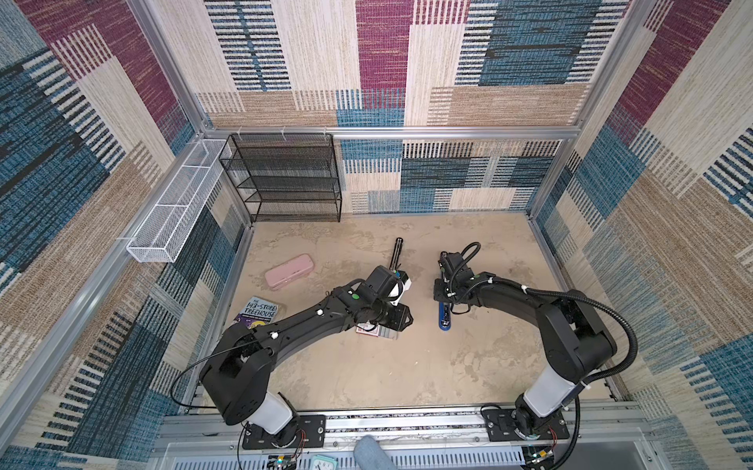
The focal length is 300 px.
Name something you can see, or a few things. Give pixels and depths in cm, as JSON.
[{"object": "black stapler", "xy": [399, 242], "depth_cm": 111.9}, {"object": "white wire basket", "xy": [161, 234], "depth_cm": 71.8}, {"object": "purple paperback book", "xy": [257, 311], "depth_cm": 93.5}, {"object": "grey rounded object", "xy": [369, 453], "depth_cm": 68.9}, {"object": "black mesh shelf rack", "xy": [279, 177], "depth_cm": 112.5}, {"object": "pink pencil case", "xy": [276, 276], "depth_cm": 101.8}]
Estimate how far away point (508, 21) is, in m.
0.760
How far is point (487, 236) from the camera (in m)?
1.181
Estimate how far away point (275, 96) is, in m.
0.887
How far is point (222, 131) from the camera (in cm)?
94.6
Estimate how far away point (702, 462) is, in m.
0.635
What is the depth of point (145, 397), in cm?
71.1
